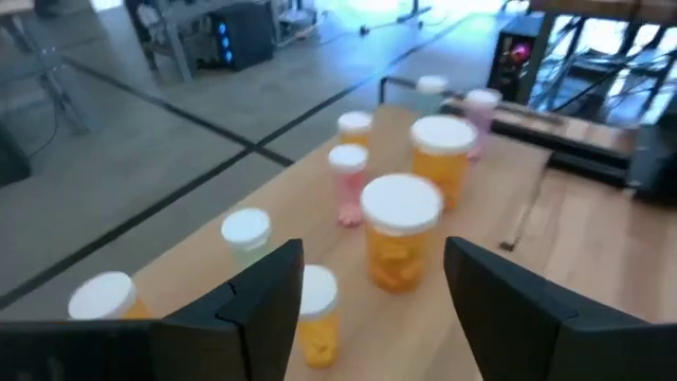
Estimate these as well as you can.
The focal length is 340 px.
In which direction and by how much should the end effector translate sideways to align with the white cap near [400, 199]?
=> Right 2.3 centimeters
